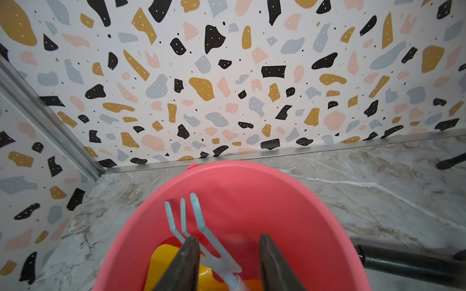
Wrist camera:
The approach depth from the fingertips to the red bucket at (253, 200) is about 11.1 centimetres.
The side-to-side move that centers the gripper on the red bucket is 3.2 centimetres to the right.
